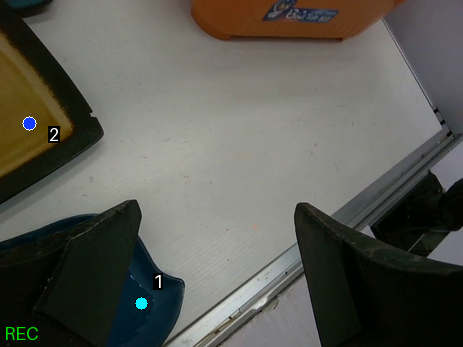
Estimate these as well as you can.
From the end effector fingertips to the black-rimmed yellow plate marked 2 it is 10.5 inches.
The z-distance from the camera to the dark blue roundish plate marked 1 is 11.6 inches.
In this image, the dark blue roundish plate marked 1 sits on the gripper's left.
